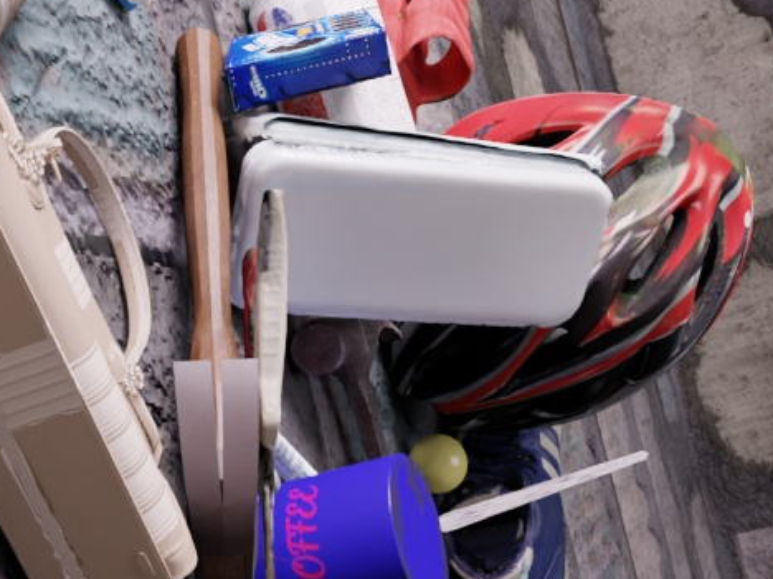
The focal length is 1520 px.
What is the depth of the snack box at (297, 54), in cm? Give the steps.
Endpoints: (225, 77), (386, 39)
True size ≈ 8.9 cm
Size in pixels = √((386 − 225)² + (77 − 39)²) = 165 px
Distance = focal length × true size / size in pixels = 1520 × 8.9 / 165 = 82.0 cm
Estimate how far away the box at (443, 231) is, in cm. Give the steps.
Endpoints: (233, 209), (600, 256)
True size ≈ 20.2 cm
Size in pixels = √((600 − 233)² + (256 − 209)²) = 370 px
Distance = focal length × true size / size in pixels = 1520 × 20.2 / 370 = 83.0 cm
